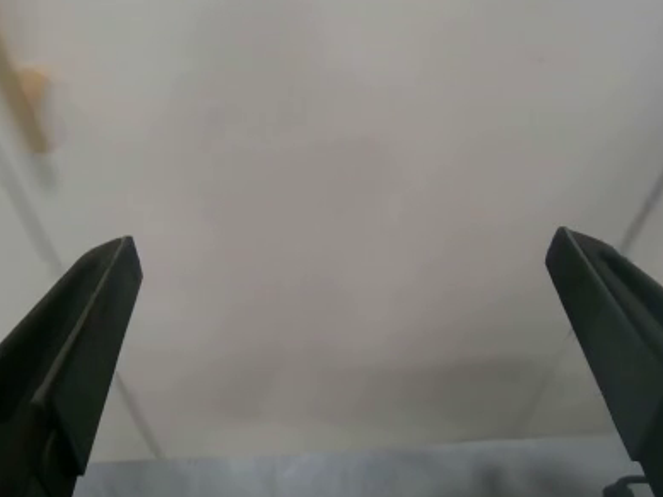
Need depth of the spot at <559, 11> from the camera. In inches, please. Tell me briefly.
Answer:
The depth at the spot at <559, 11> is 11.0 inches.
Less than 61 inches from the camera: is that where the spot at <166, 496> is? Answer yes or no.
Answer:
yes
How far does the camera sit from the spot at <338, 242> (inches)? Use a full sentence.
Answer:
The spot at <338, 242> appears at a camera distance of 15.4 inches.
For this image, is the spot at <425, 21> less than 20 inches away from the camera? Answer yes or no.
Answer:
yes
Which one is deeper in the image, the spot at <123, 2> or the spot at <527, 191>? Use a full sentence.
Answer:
Of the spot at <527, 191> and the spot at <123, 2>, the more remote from the camera is the spot at <527, 191>.
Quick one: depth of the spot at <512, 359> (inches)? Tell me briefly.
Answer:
The spot at <512, 359> sits 21.3 inches from the camera.
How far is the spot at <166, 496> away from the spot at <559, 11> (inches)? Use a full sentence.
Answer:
The actual distance between the spot at <166, 496> and the spot at <559, 11> is close to 29.6 inches.
